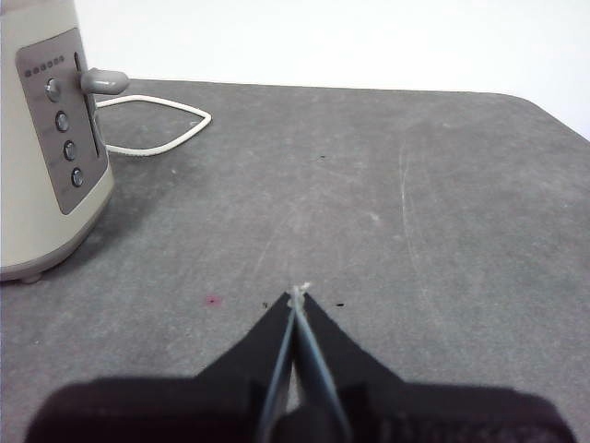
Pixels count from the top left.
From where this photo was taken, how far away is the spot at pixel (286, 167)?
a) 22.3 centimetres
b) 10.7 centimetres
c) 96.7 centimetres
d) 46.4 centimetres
d) 46.4 centimetres
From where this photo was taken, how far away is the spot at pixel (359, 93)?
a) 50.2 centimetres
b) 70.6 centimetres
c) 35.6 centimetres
b) 70.6 centimetres
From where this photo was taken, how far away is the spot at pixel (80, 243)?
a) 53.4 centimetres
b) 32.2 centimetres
b) 32.2 centimetres
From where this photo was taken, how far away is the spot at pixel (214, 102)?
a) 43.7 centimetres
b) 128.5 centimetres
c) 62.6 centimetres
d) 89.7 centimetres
c) 62.6 centimetres
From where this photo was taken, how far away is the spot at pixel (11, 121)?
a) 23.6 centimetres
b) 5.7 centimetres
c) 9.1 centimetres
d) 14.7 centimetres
a) 23.6 centimetres
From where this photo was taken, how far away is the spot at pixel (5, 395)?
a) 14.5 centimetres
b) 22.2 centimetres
b) 22.2 centimetres
